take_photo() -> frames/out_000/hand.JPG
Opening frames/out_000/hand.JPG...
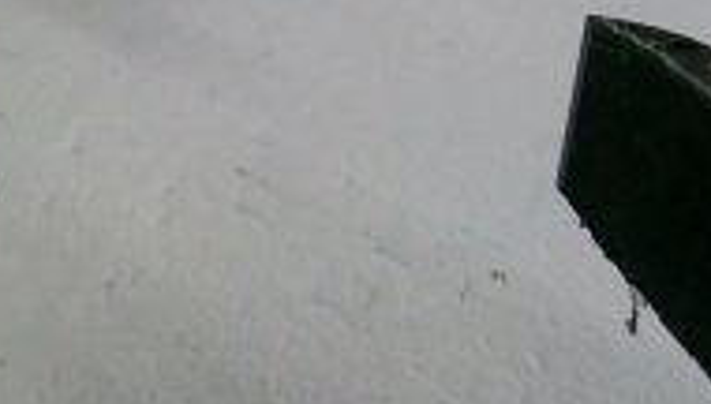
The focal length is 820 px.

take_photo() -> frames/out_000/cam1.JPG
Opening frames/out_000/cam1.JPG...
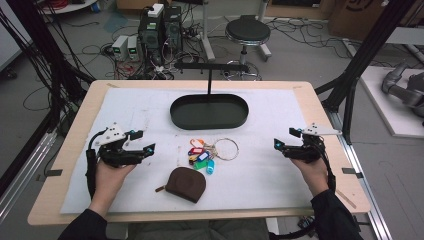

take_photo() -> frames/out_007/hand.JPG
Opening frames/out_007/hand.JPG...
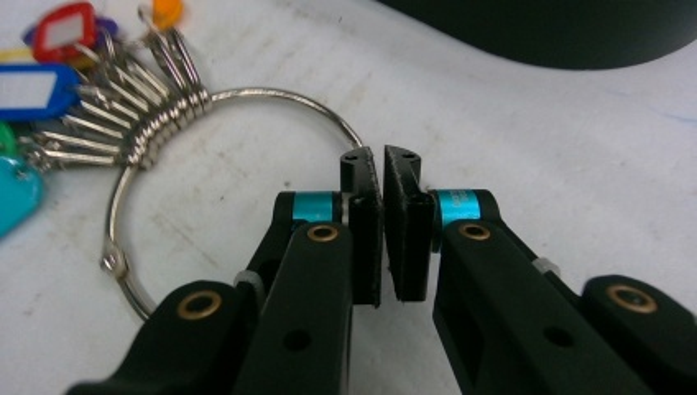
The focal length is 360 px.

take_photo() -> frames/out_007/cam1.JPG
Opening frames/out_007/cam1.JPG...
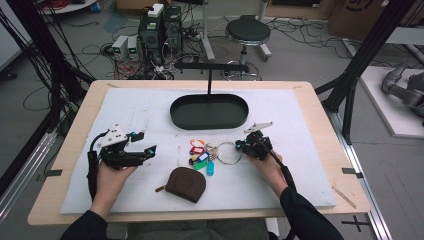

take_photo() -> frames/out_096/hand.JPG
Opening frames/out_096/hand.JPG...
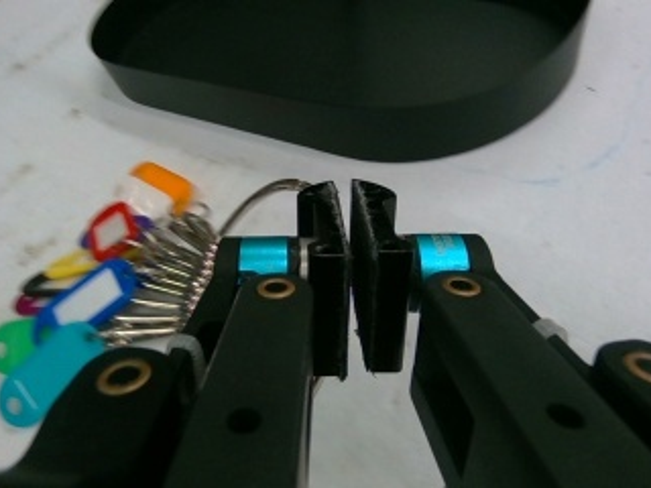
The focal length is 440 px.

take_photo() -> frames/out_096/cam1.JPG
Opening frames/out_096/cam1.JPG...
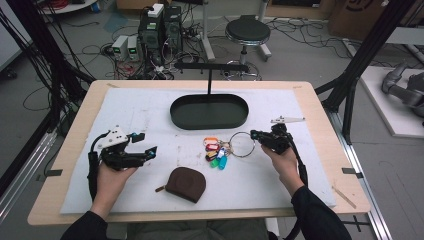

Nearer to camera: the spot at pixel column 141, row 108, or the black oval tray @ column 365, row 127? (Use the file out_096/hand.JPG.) The black oval tray @ column 365, row 127.
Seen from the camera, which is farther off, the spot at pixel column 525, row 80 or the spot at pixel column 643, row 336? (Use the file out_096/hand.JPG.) My answer is the spot at pixel column 525, row 80.
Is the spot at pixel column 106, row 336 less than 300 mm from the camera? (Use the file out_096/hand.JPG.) yes
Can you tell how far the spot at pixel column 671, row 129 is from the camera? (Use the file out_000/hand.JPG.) It's about 97 mm away.
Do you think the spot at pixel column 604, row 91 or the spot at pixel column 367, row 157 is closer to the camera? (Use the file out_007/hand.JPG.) The spot at pixel column 367, row 157 is nearer the lens.
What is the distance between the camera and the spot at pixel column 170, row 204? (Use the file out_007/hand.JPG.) Close to 116 mm.
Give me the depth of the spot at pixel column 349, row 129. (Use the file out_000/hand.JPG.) Around 212 mm.
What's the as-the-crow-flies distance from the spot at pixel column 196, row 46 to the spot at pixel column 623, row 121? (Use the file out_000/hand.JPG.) They're about 146 mm apart.
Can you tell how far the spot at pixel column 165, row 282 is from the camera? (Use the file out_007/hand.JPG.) 106 mm from the camera.
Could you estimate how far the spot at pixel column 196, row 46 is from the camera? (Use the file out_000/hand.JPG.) 225 mm or so.
